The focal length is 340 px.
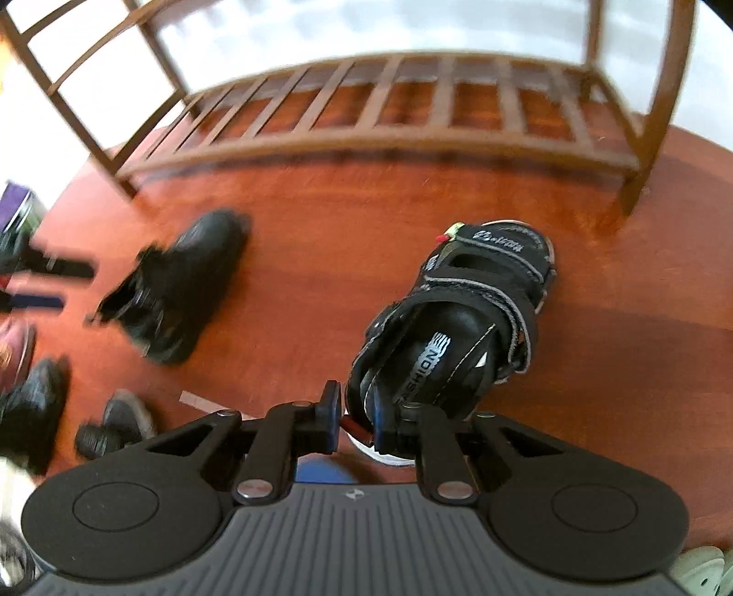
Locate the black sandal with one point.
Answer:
(463,330)

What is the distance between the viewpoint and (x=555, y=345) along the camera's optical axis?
0.243 metres

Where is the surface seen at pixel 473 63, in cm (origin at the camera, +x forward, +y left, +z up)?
(37.9, -17.0, 35.9)

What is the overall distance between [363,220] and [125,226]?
0.443 metres

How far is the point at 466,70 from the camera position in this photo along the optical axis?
39.3 cm

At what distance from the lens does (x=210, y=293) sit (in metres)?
0.338

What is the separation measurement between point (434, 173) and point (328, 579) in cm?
39.8

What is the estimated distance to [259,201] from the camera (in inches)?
16.39

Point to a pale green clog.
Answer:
(701, 569)

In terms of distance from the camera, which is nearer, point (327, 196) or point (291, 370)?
point (291, 370)

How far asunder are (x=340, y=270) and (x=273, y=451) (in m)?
0.266

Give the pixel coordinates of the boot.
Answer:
[179,284]

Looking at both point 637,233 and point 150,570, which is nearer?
point 150,570

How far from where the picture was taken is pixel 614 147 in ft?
1.104

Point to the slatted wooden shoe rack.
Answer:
[376, 133]

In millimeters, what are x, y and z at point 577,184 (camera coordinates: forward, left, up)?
(319, -257, 149)

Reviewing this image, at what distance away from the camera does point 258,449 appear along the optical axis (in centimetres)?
7.4

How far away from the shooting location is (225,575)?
37 mm

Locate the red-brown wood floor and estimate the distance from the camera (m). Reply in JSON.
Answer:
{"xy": [321, 238], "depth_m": 0.357}

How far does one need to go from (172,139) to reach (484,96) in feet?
1.817

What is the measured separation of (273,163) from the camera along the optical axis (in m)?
0.448
